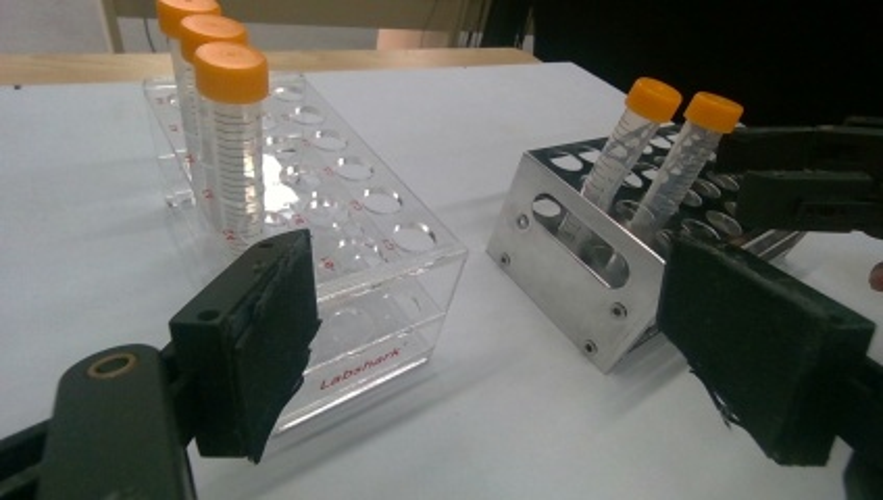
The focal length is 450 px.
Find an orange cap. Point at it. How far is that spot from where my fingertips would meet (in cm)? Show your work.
Where the fingertips would meet: at (481, 257), depth: about 11.2 cm
Orange cap: at (232, 71), depth: about 13.1 cm
Forward = object depth - fingertip depth = 13.1 - 11.2 = 1.9 cm
Right of the fingertips: about -7.1 cm
Down from the fingertips: about -5.4 cm
Total distance = sqrt(forward^2 + right^2 + down^2) = sqrt(1.9^2 + (-7.1)^2 + (-5.4)^2) = 9.1 cm
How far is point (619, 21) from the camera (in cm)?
120.2
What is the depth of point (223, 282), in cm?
7.3
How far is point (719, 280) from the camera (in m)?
0.081
